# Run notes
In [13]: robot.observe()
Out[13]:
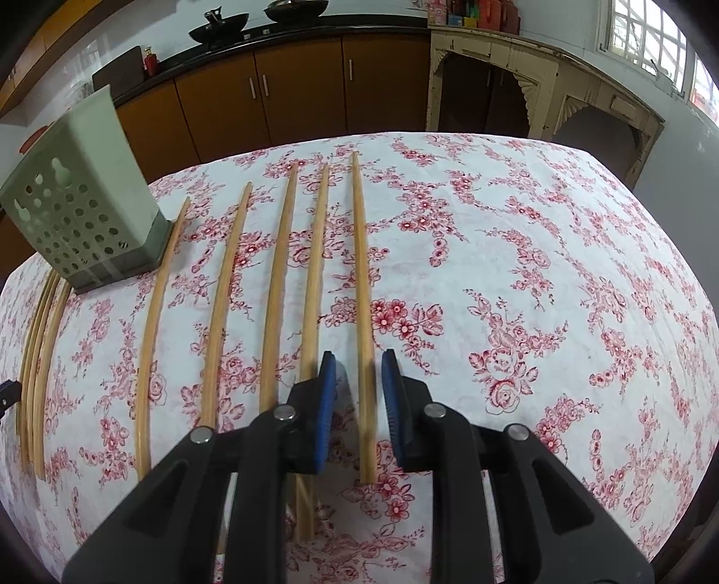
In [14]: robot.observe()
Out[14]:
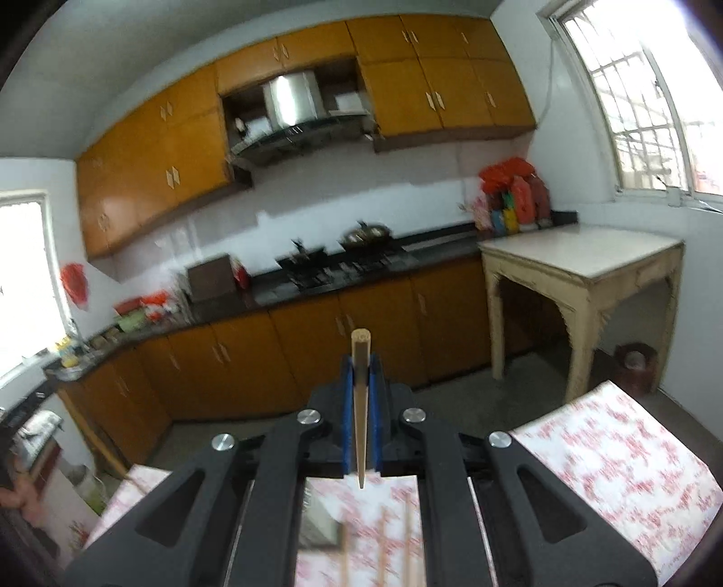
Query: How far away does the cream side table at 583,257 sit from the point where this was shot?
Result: 71.1 cm
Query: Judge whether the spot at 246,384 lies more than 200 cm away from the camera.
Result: No
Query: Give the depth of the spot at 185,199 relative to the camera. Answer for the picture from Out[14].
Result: 143.6 cm
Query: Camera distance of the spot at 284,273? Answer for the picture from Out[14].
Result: 195.5 cm
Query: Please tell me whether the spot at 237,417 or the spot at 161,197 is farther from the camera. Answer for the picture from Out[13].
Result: The spot at 161,197
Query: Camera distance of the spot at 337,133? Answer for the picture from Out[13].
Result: 122.7 cm
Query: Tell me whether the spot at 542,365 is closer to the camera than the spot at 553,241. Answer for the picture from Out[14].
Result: No
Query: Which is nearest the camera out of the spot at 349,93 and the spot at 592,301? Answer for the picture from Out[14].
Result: The spot at 592,301
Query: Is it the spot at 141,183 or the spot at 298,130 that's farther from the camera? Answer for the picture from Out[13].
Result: The spot at 298,130
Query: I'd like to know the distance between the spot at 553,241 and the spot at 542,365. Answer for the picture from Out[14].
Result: 84.3 cm
